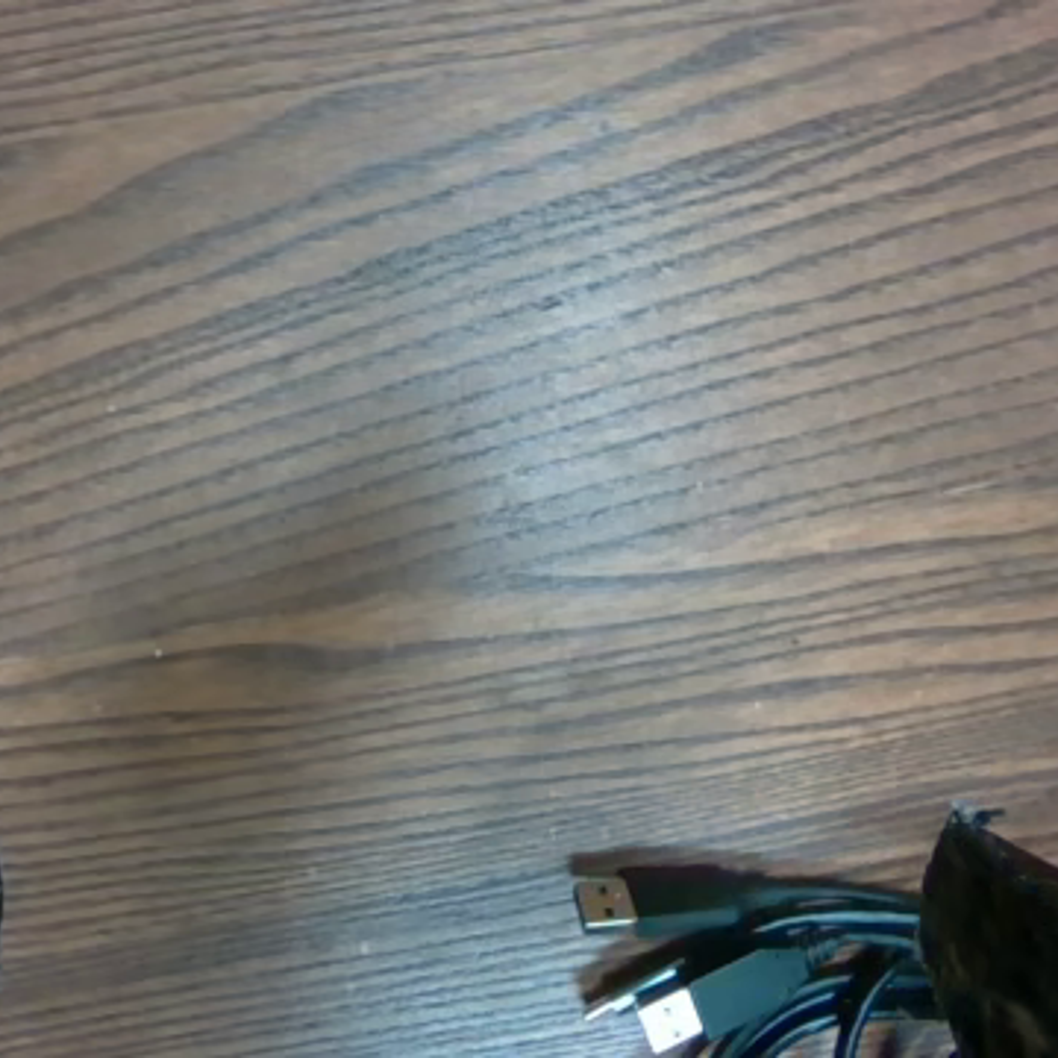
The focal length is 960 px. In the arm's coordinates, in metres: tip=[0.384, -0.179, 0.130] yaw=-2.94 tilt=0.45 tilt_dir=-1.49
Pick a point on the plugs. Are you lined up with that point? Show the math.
Plugs: at (636, 900)
Going straight down, the gripper lands at: (440, 663)
Gap right in the image: about 0.048 m
Gap up in the image: about -0.058 m
Image right, in the arm's axes = (cos(yaw), sin(yaw)) = (cos(-2.94), sin(-2.94)) = (-0.980, -0.200)
Image up, in the arm's axes = (-sin(yaw), cos(yaw)) = (0.200, -0.980)
Move = gap right * image right + gap up * image up = 0.048 * (-0.980, -0.200) + (-0.058) * (0.200, -0.980) = (-0.059, 0.047) m
New position = tip + move = (0.384, -0.179) + (-0.059, 0.047) = (0.325, -0.132) m
Distance to move = sqrt((-0.059)^2 + 0.047^2) = 0.075 m
Lined up (within 0.02 m)? 0.075 >= 0.02, so no
